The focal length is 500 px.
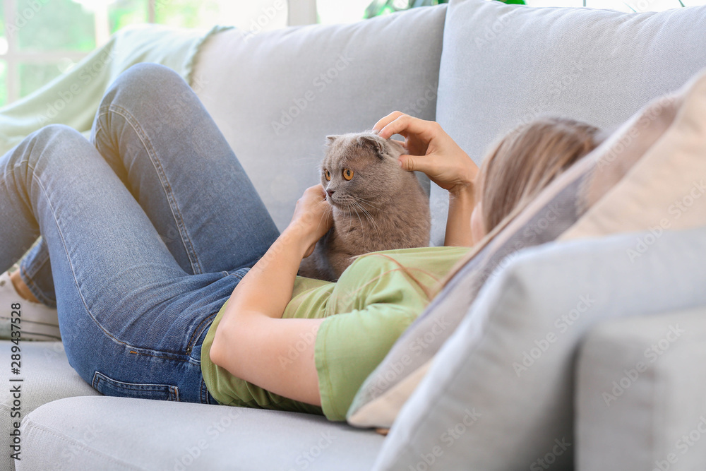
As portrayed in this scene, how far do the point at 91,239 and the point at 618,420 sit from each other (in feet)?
3.26

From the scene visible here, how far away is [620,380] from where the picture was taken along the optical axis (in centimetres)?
40

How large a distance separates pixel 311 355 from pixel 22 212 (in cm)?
93

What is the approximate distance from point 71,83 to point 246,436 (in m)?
2.11

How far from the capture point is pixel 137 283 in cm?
99

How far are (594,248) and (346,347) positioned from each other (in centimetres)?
34

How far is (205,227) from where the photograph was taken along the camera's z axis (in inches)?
47.6

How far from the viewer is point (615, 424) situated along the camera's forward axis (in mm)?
412

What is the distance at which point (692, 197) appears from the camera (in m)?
0.48

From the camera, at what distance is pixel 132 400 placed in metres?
0.84

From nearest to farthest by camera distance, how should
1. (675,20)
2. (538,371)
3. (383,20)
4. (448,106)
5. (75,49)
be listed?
1. (538,371)
2. (675,20)
3. (448,106)
4. (383,20)
5. (75,49)

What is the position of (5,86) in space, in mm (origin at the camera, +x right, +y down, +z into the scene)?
(-1966, -842, 2840)

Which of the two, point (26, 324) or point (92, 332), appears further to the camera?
point (26, 324)

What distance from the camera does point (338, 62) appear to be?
5.38 ft

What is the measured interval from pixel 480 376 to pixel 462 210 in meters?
0.84

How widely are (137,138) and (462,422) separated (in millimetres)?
1110

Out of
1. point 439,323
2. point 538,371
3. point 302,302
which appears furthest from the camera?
point 302,302

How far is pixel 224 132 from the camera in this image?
1814 millimetres

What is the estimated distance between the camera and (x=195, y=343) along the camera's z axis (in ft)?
2.94

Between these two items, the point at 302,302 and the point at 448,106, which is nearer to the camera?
the point at 302,302

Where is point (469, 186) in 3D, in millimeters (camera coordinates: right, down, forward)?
(274, -115, 1186)

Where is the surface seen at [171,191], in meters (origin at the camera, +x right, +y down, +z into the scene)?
(-0.44, -0.11, 1.23)

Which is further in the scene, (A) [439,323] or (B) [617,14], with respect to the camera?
(B) [617,14]
